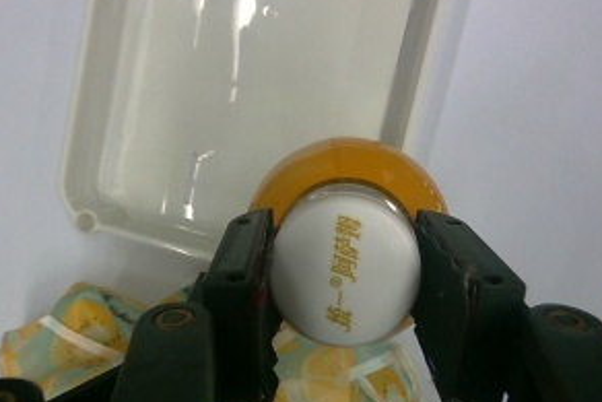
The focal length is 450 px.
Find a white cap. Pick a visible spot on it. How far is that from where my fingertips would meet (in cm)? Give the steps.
Where the fingertips would meet: at (341, 263), depth ≈ 11.4 cm
White cap: at (347, 262), depth ≈ 9.2 cm
Ahead = object depth − fingertip depth = 9.2 − 11.4 = -2.2 cm
Right of the fingertips ≈ -0.1 cm
Down from the fingertips ≈ -0.1 cm
Total distance = √(ahead² + right² + down²) = √((-2.2)² + (-0.1)² + (-0.1)²) = 2.2 cm
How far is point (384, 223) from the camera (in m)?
0.090
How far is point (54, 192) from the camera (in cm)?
32.2
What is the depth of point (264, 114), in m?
0.294
